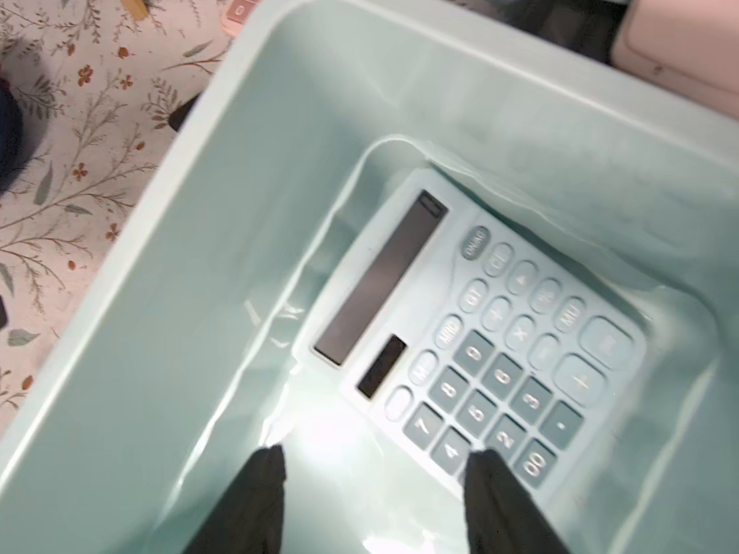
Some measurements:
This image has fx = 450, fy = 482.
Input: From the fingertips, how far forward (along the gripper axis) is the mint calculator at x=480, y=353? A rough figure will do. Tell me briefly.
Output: Roughly 4 in.
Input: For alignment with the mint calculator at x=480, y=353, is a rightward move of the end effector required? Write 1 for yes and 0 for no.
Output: 1
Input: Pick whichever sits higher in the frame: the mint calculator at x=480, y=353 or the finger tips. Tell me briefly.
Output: The mint calculator at x=480, y=353 is higher in the frame.
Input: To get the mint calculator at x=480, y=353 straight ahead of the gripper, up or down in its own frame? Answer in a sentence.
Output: You'd move down.
